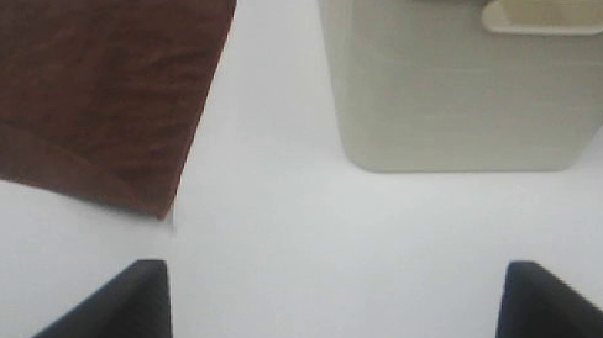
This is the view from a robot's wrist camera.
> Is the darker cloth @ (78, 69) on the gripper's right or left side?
left
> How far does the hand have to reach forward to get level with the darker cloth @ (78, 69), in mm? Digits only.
341
